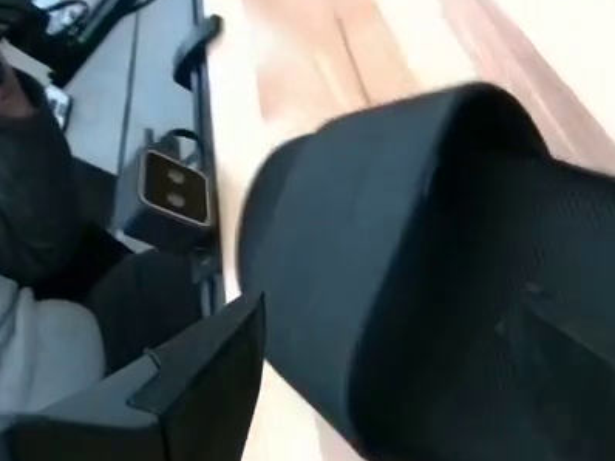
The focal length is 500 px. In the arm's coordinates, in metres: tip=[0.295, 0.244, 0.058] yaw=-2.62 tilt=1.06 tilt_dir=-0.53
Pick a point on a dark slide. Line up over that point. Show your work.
Dark slide: pixel (547, 322)
Spot straight below the gripper: (518, 365)
Offset right in the image ≈ 0.034 m
Offset up in the image ≈ -0.009 m, ignoring height (the point only appears above the landing spot because of the viewpoint)
Image right, in the arm's axes = (cos(yaw), sin(yaw)) = (cos(-2.62), sin(-2.62)) = (-0.867, -0.498)
Image up, in the arm's axes = (-sin(yaw), cos(yaw)) = (0.498, -0.867)
Move = offset right × image right + offset up × image up = 0.034 × (-0.867, -0.498) + (-0.009) × (0.498, -0.867) = (-0.034, -0.009) m
Goal = tip + move = (0.295, 0.244) + (-0.034, -0.009) = (0.261, 0.235) m
Distance to move = √((-0.034)² + (-0.009)²) = 0.035 m
Lined up to begin with (within 0.02 m)? 0.035 ≥ 0.02, so no
